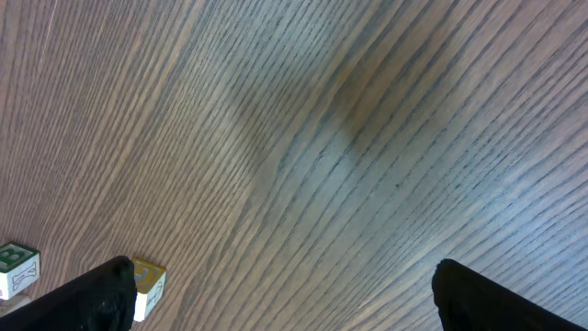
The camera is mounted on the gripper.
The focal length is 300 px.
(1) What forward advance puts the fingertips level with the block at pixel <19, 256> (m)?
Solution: Estimated 0.128 meters.
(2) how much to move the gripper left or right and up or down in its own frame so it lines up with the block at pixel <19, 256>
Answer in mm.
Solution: Go 239 millimeters left and 110 millimeters down.
